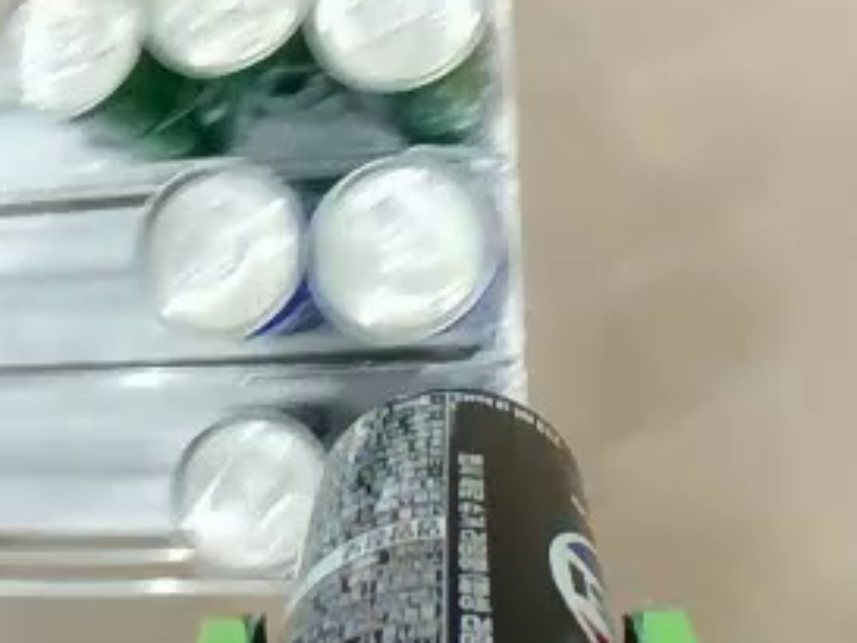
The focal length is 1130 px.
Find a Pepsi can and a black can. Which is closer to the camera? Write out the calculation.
Pepsi can: pixel (441, 563), depth: about 14.2 cm
Black can: pixel (252, 487), depth: about 34.1 cm
Comparison: 14.2 < 34.1
Closer: Pepsi can
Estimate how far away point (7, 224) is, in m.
0.474
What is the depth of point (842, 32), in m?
0.448
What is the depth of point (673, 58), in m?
0.454
